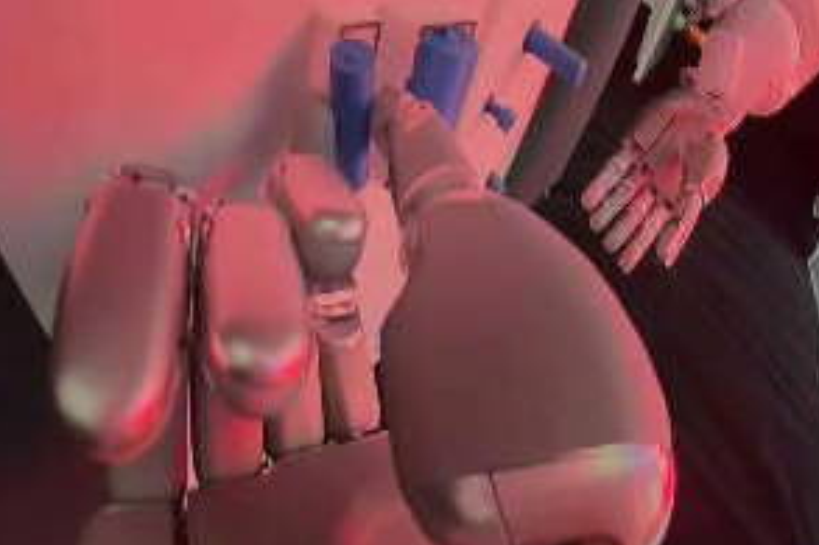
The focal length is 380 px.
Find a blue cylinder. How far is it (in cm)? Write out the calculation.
Pixel: (445, 54)
Edge pixels: (414, 63), (467, 80)
Apparent size = √((467 − 414)² + (80 − 63)²) = 56 px
Physical size ≈ 2.3 cm
Distance from the camera = focal length × physical size / apparent size = 380 × 2.3 / 56 = 15.6 cm
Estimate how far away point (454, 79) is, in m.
0.151
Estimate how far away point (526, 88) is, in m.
0.305
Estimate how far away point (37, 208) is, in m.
0.083
